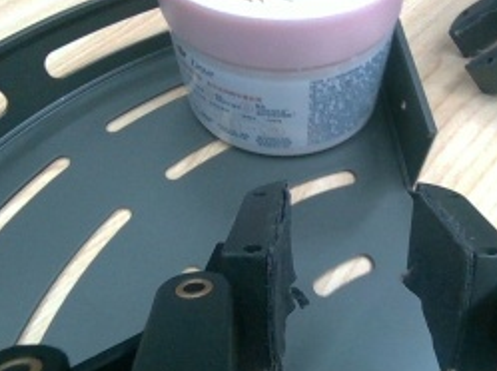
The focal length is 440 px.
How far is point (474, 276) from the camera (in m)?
0.074
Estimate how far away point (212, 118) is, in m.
0.183
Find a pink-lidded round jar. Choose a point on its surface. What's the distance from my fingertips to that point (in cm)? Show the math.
Where the fingertips would meet: pixel (348, 234), depth: about 11.4 cm
Pink-lidded round jar: pixel (284, 28), depth: about 13.6 cm
Ahead = object depth - fingertip depth = 13.6 - 11.4 = 2.2 cm
Right of the fingertips: about -1.8 cm
Down from the fingertips: about -6.3 cm
Straight-line distance = sqrt(ahead^2 + right^2 + down^2) = sqrt(2.2^2 + (-1.8)^2 + (-6.3)^2) = 6.9 cm
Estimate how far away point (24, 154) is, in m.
0.186
